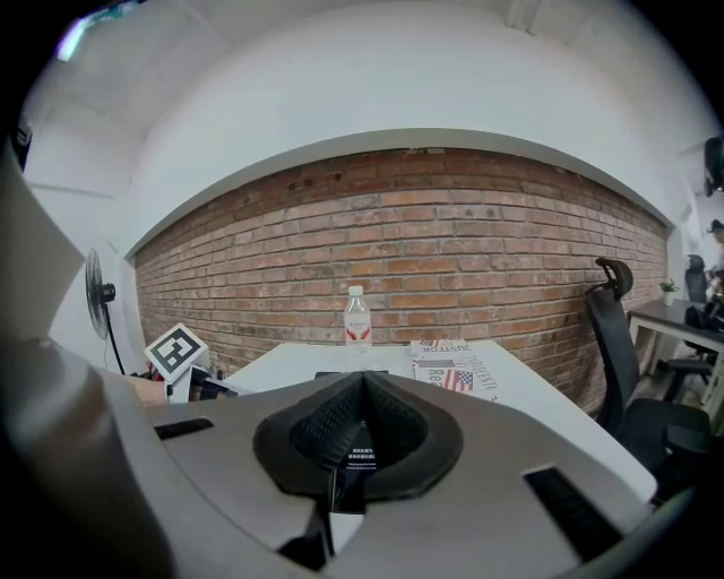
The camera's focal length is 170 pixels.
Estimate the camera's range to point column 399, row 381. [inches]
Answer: Roughly 3.7 in
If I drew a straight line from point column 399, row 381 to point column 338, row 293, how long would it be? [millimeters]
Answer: Roughly 518 mm
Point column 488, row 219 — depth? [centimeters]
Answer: Roughly 49.4 cm
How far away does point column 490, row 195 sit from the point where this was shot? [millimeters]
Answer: Roughly 483 mm
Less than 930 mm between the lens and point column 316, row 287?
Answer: Yes
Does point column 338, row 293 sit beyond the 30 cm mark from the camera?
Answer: Yes
